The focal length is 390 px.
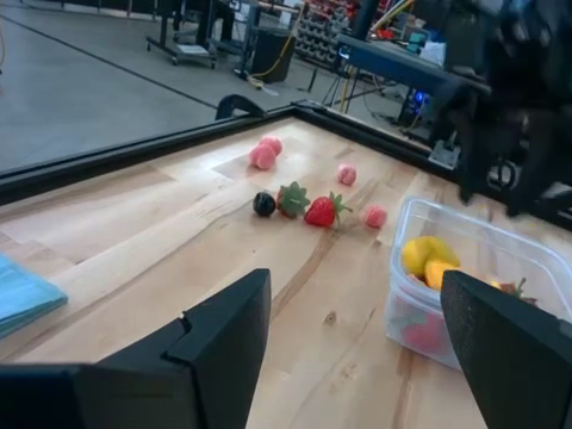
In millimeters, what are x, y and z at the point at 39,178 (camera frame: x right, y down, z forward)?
(-236, -35, 393)

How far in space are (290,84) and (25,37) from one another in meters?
2.251

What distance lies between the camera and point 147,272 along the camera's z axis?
0.327 m

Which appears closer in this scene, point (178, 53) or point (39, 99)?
point (39, 99)

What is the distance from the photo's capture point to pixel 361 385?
0.272 meters

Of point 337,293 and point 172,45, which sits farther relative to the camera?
point 172,45

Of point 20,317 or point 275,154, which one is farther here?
point 275,154

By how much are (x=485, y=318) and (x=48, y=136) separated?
2368 millimetres

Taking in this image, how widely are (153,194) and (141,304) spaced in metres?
0.167

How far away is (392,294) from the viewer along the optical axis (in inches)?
11.41

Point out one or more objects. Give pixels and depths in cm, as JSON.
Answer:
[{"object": "red strawberry", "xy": [319, 213], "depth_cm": 44.7}]

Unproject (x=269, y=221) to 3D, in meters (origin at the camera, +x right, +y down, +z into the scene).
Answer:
(-0.017, 0.007, 0.441)

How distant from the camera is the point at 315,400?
10.01 inches

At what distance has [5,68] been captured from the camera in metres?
2.705

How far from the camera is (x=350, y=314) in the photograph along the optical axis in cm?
33.6

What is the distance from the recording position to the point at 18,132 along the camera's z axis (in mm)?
2024

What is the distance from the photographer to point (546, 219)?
0.686 meters

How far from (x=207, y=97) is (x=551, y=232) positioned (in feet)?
9.630
